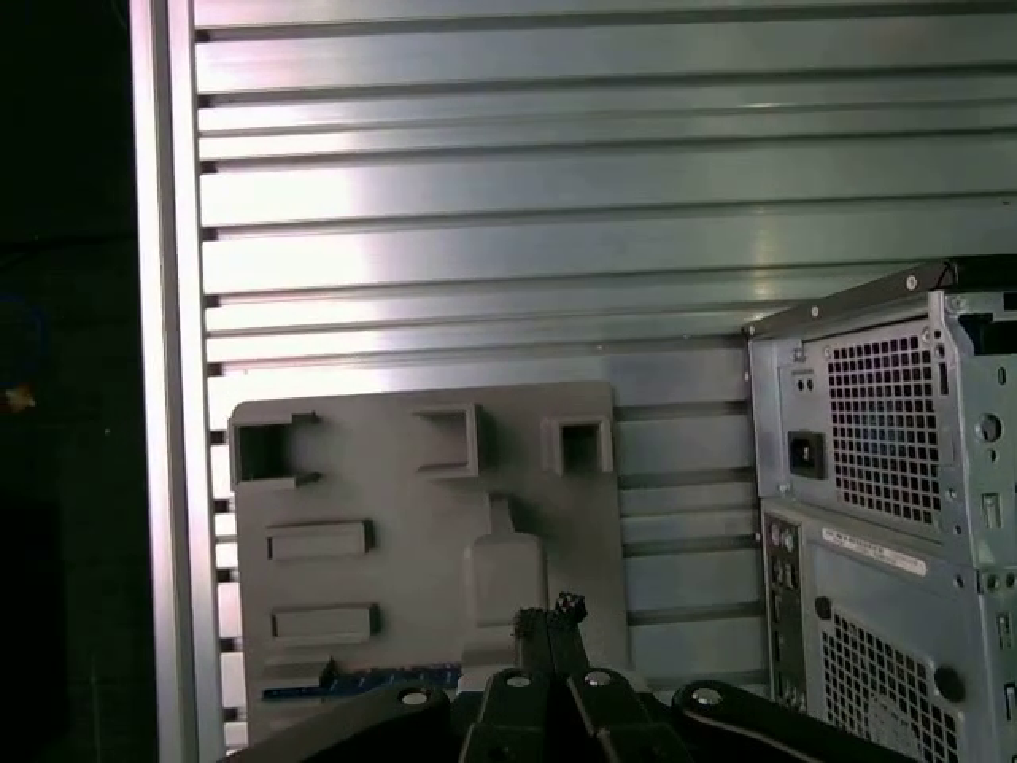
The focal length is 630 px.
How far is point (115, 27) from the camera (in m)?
1.187
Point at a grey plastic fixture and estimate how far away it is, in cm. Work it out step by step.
Pixel: (415, 542)
Edge pixels: (239, 572), (622, 546)
Size in pixels = sqrt((622 - 239)^2 + (572 - 546)^2) = 384 px
True size ≈ 21.9 cm
Distance = focal length * true size / size in pixels = 630 * 21.9 / 384 = 35.9 cm
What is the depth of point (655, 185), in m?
0.374
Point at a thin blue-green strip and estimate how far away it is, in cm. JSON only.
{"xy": [304, 689], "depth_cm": 33.0}
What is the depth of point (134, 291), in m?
1.165
